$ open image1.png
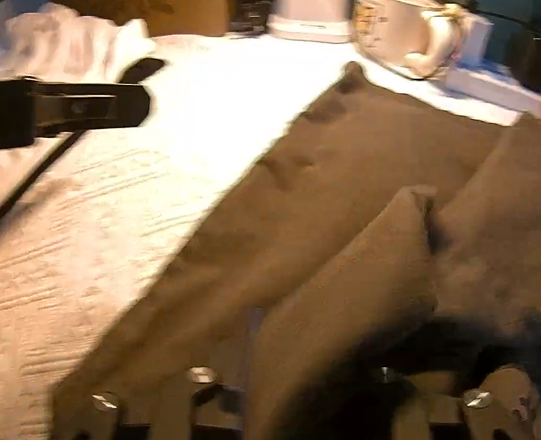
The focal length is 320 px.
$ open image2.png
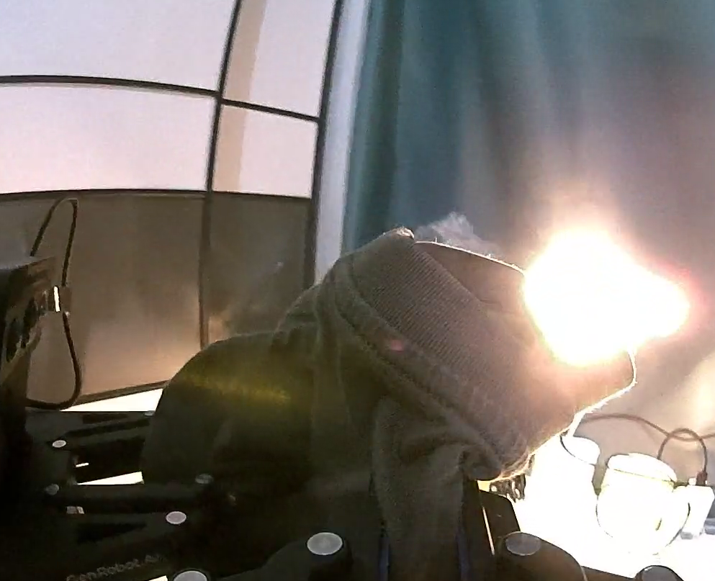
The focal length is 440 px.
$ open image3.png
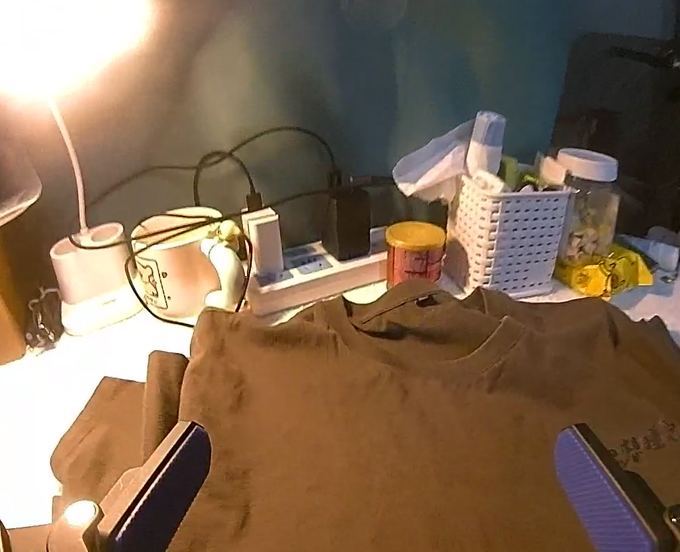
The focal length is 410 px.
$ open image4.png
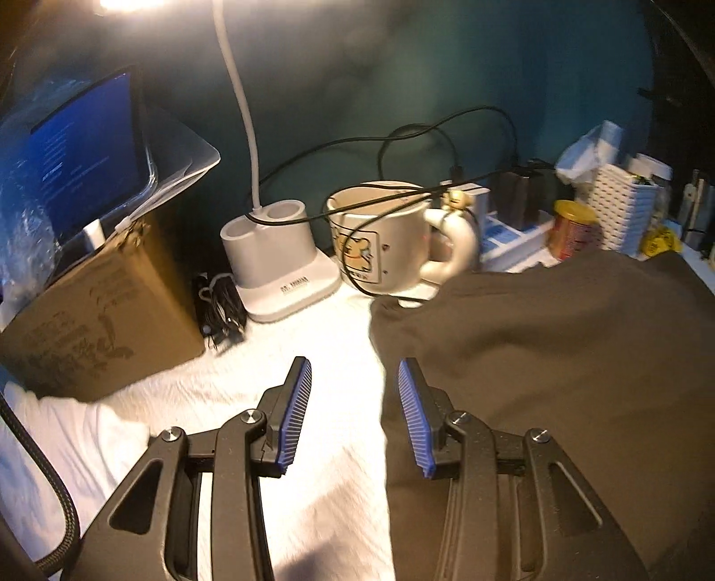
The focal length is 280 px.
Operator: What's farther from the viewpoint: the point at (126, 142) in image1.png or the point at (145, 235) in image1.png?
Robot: the point at (126, 142) in image1.png
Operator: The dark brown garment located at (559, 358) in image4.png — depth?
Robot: 162 mm
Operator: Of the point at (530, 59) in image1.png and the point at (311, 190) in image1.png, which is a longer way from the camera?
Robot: the point at (530, 59) in image1.png
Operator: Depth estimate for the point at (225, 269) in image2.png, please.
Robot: 627 mm
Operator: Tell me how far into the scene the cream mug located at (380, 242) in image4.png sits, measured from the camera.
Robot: 221 mm
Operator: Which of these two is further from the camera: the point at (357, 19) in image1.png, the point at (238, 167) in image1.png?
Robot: the point at (357, 19) in image1.png
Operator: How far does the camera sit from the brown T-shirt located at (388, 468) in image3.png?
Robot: 225 mm
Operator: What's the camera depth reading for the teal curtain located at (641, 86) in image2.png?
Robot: 417 mm
